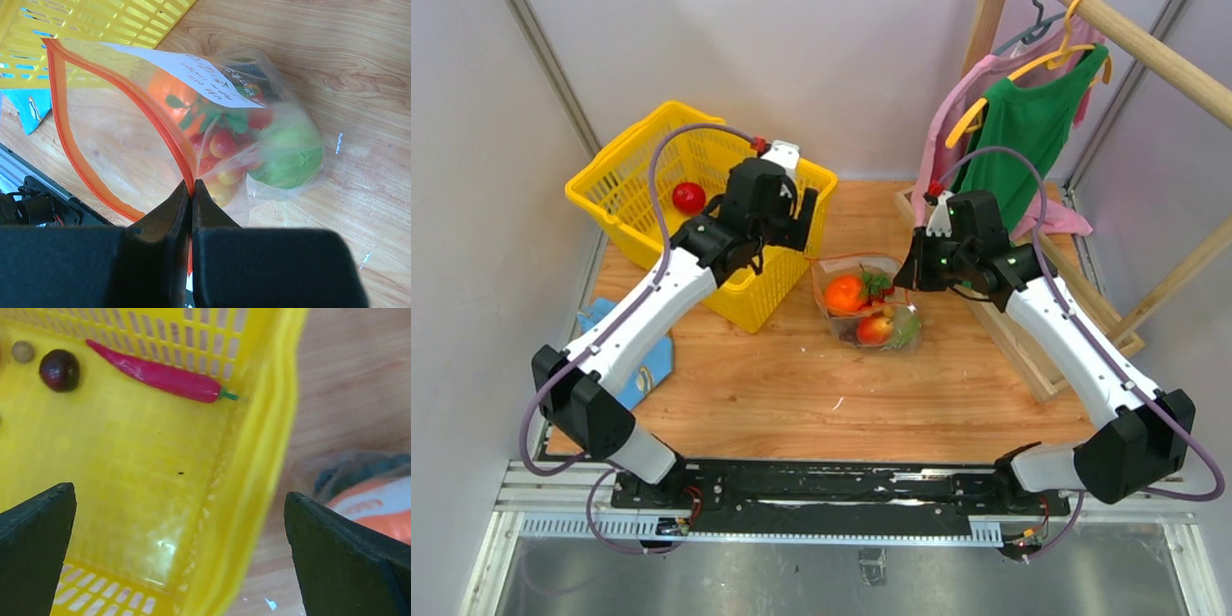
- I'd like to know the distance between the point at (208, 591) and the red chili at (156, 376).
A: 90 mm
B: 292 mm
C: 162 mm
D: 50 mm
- B: 292 mm
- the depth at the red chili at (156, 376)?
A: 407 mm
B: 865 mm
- A: 407 mm
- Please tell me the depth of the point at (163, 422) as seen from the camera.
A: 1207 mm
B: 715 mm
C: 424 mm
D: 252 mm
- C: 424 mm
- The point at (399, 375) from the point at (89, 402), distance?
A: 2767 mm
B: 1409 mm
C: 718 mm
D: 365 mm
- D: 365 mm
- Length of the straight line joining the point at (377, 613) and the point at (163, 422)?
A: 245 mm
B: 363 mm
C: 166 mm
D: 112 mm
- B: 363 mm
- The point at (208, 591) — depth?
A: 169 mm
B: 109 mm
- A: 169 mm
